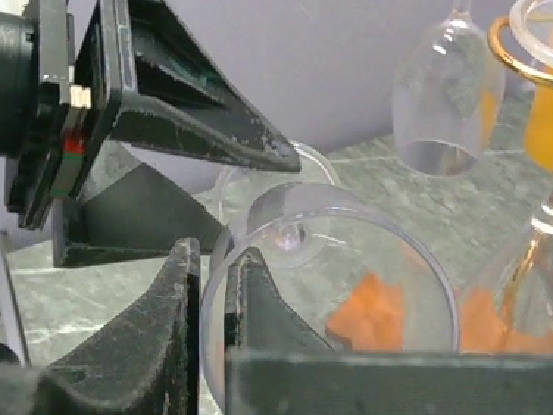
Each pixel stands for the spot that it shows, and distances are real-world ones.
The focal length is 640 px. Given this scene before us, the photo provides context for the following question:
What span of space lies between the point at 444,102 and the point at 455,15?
5.3 cm

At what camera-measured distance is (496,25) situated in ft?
0.744

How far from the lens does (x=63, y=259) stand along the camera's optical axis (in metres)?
0.266

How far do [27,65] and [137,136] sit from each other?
1.97 inches

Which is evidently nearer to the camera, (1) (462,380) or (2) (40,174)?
(1) (462,380)

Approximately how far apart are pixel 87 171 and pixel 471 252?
18.72 inches

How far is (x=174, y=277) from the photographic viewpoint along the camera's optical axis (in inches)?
4.87

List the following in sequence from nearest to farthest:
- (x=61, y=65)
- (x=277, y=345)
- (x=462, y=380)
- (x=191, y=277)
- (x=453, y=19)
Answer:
(x=462, y=380)
(x=277, y=345)
(x=191, y=277)
(x=61, y=65)
(x=453, y=19)

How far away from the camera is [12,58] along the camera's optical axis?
217mm

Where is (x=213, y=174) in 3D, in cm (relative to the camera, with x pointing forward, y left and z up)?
(69.1, 6.9, 3.7)

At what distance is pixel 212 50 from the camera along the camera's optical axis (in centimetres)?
63.0

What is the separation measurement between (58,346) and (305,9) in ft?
1.328

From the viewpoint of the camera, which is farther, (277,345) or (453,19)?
(453,19)

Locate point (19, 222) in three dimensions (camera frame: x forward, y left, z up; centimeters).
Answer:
(25.1, 10.3, -0.6)

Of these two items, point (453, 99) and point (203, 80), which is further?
point (453, 99)

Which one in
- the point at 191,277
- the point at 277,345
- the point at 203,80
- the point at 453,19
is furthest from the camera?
the point at 453,19

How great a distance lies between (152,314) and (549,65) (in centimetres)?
15.5

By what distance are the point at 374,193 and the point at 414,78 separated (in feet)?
0.955

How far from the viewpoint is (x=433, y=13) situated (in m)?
0.737

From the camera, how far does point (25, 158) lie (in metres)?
0.227

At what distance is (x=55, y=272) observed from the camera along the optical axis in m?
0.603

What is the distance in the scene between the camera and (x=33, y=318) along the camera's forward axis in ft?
1.838

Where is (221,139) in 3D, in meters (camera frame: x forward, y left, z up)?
(0.227, 0.020, 0.025)
